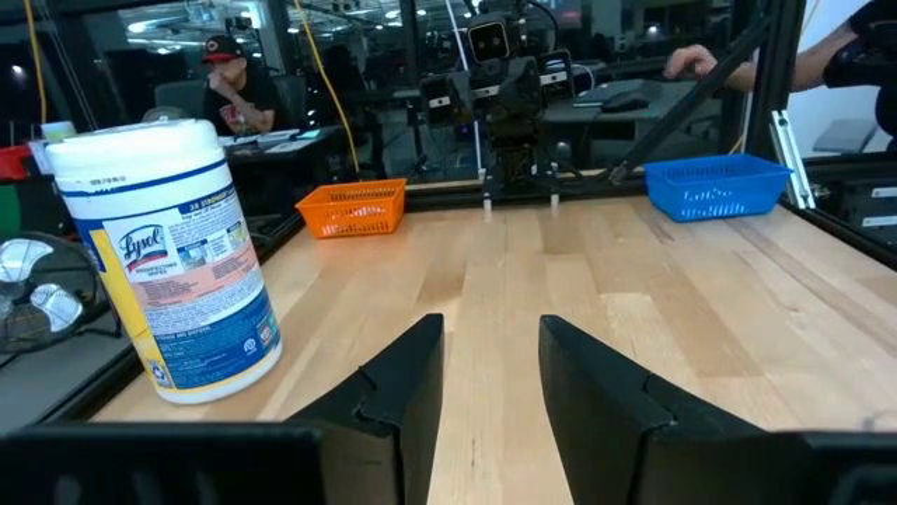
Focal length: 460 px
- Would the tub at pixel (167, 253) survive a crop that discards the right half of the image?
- Yes
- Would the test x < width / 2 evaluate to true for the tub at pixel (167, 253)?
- Yes
